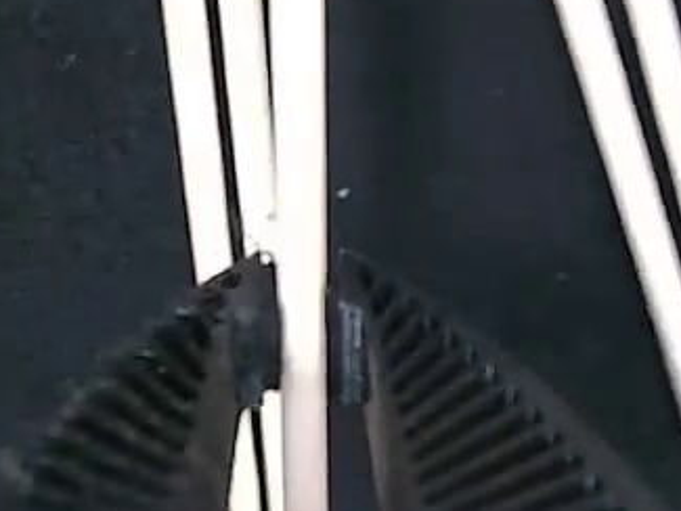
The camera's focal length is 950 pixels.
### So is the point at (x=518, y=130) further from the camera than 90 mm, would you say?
Yes.

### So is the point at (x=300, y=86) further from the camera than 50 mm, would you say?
Yes.

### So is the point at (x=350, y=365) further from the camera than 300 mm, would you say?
No.

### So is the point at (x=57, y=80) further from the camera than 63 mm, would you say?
Yes.

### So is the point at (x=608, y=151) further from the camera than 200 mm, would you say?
No.

